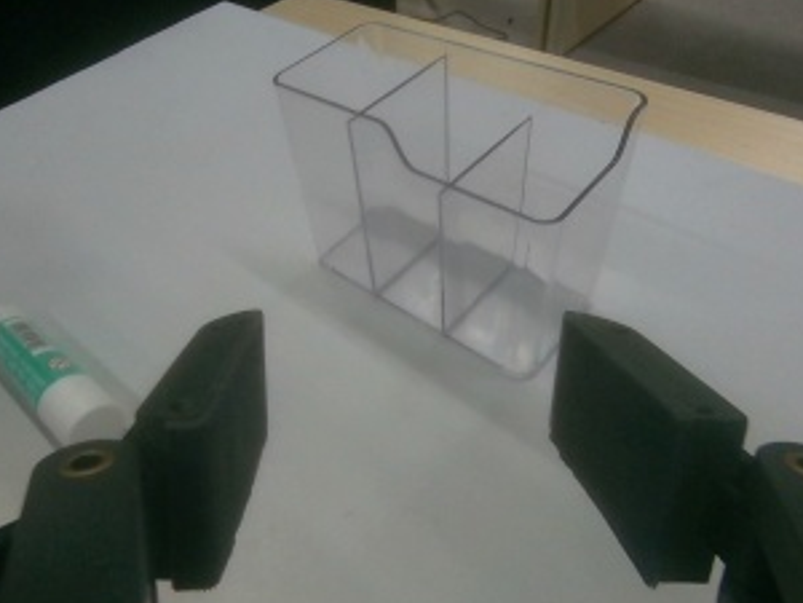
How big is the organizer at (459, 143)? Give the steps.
True size: about 13.2 cm
Edges: (296, 159), (607, 241)
Apparent size = sqrt((607 - 296)^2 + (241 - 159)^2) = 322 px
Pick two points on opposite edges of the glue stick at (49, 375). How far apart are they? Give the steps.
True size: about 2.4 cm
Edges: (25, 400), (68, 357)
Apparent size = sqrt((68 - 25)^2 + (400 - 357)^2) = 61 px
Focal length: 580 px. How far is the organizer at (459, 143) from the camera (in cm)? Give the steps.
Distance from the camera = focal length * true size / apparent size = 580 * 13.2 / 322 = 23.8 cm
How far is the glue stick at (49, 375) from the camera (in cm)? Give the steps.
Distance from the camera = focal length * true size / apparent size = 580 * 2.4 / 61 = 22.8 cm
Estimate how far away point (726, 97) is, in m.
1.517
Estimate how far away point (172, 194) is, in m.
0.362
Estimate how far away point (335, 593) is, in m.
0.198
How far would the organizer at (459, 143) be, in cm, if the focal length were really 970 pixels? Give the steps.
Distance from the camera = focal length * true size / apparent size = 970 * 13.2 / 322 = 39.8 cm
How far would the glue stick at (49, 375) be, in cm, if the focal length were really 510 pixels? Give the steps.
Distance from the camera = focal length * true size / apparent size = 510 * 2.4 / 61 = 20.1 cm
